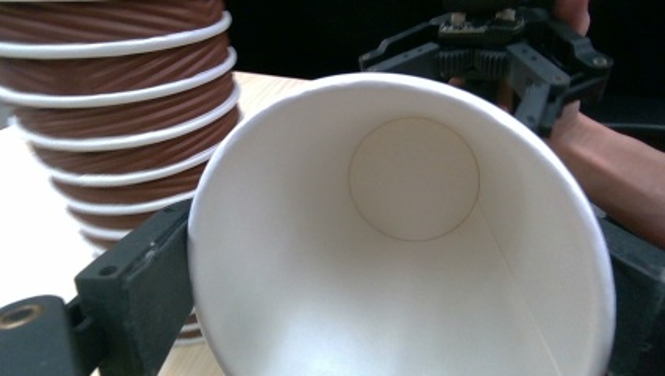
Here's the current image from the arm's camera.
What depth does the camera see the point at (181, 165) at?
Its depth is about 13.4cm.
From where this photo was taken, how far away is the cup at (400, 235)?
Its depth is about 12.3cm.
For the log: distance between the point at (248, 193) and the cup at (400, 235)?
Around 6.8cm.
